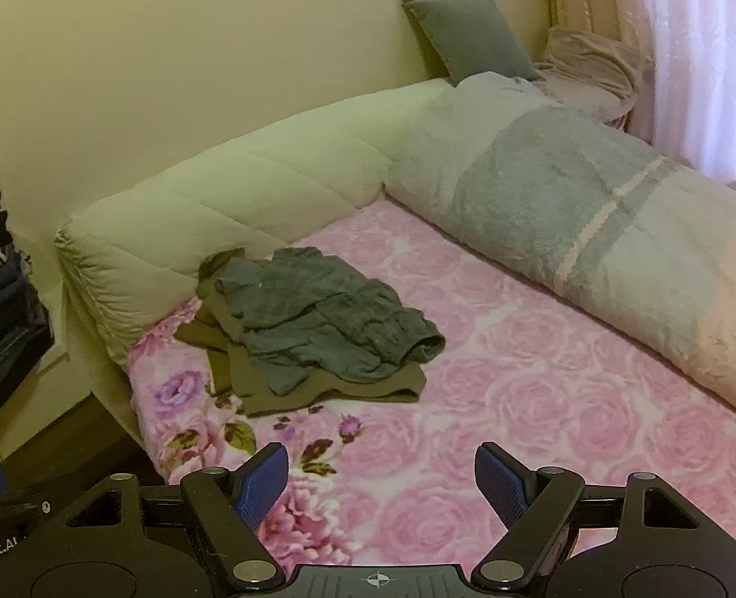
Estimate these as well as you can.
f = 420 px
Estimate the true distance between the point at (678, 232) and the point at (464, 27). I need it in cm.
Approx. 98.9 centimeters.
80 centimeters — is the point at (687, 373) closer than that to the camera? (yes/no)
Yes.
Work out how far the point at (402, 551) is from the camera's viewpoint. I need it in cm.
Approx. 44.1 centimeters.
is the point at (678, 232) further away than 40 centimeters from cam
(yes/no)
Yes.
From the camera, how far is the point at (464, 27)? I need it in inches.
Approx. 47.5 inches.
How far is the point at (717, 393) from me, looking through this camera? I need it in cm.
Approx. 50.0 centimeters.
